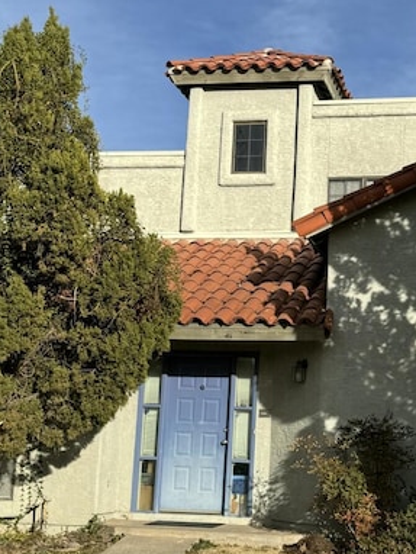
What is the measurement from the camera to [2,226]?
11.5m

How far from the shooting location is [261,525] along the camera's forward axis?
13026 millimetres

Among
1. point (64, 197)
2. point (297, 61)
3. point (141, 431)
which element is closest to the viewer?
point (64, 197)

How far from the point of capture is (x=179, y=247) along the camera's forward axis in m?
15.6

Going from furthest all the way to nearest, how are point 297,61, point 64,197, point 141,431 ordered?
point 297,61 → point 141,431 → point 64,197

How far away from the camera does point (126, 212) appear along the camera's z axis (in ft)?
39.6

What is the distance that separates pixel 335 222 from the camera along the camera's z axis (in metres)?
12.5

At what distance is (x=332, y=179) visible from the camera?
1641 cm

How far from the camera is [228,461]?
13.5m

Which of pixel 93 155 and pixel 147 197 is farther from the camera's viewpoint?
pixel 147 197

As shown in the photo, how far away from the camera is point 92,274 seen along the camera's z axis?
1178 centimetres

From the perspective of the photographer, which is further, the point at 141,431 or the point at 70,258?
the point at 141,431

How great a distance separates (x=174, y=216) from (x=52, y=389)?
5750 millimetres

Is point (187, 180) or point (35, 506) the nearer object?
point (35, 506)

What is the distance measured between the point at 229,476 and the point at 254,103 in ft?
20.9

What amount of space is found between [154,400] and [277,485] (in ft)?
6.65

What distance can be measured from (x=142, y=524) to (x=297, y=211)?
5.50m

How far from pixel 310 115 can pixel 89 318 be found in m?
6.34

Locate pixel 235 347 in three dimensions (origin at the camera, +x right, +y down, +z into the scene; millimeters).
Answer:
(360, 908, 13551)

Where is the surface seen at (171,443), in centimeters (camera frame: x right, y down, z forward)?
(-46, 216, 1377)

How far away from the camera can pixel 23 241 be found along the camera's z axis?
1149 cm

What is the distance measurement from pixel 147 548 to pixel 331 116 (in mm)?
7937

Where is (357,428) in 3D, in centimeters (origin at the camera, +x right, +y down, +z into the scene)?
(173, 176, 1207)
